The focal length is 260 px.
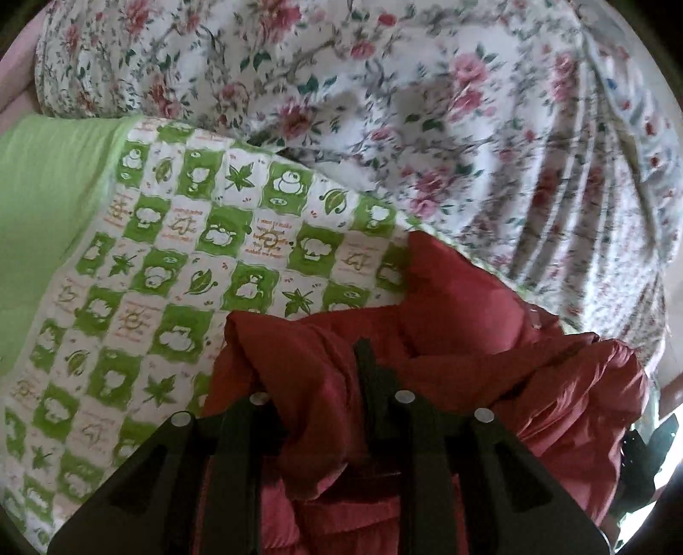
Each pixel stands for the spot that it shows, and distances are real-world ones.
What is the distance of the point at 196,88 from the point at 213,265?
0.16 metres

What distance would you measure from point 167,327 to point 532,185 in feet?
1.13

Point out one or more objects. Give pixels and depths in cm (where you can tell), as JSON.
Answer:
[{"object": "green-and-white checked bedspread", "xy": [171, 256], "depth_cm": 19.6}, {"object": "plain green sheet", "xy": [47, 192]}, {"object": "large red padded garment", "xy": [461, 316], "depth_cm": 18.2}, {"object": "bulky floral quilt", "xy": [384, 107], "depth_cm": 16.5}]

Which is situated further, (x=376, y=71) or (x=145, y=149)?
(x=145, y=149)

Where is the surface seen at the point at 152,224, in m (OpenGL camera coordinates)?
(-0.161, 0.050, -0.197)

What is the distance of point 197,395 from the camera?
15.7 cm

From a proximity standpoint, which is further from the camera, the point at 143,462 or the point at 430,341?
the point at 430,341

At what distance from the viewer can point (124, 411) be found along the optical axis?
0.413 ft

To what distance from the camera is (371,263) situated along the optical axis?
0.781ft

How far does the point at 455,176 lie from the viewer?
0.658 feet

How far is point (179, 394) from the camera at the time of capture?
152mm

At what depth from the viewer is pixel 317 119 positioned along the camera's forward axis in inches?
7.19

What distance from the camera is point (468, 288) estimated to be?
0.635 feet

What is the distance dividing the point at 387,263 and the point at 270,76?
19.2 centimetres

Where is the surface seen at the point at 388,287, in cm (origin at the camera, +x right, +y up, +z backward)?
(5.5, -0.7, -24.1)

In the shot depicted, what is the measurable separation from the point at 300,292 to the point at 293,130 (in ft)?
0.45

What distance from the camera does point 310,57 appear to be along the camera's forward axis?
0.14 metres

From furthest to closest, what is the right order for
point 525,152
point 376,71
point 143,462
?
point 525,152, point 376,71, point 143,462
